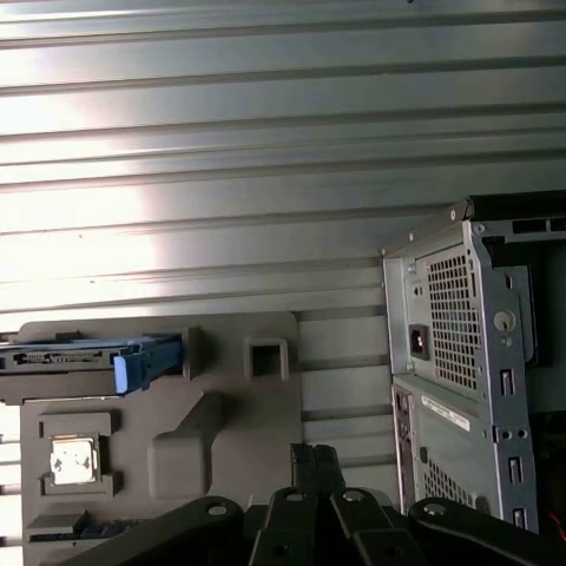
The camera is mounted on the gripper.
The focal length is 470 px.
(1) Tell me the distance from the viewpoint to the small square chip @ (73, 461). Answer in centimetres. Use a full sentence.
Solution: The estimated depth of the small square chip @ (73, 461) from the camera is 35 centimetres.
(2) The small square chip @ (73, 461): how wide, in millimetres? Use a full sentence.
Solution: The span of the small square chip @ (73, 461) from edge to edge is 35 millimetres.
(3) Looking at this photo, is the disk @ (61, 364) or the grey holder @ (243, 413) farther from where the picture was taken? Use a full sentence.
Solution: Between the disk @ (61, 364) and the grey holder @ (243, 413), the object deeper in the scene is the grey holder.
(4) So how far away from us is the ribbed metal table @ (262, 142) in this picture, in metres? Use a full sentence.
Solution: Measured from the camera, the ribbed metal table @ (262, 142) is 0.38 metres away.
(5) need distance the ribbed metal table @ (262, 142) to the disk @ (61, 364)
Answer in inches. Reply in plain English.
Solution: Straight-line distance, the ribbed metal table @ (262, 142) to the disk @ (61, 364): 9 inches.
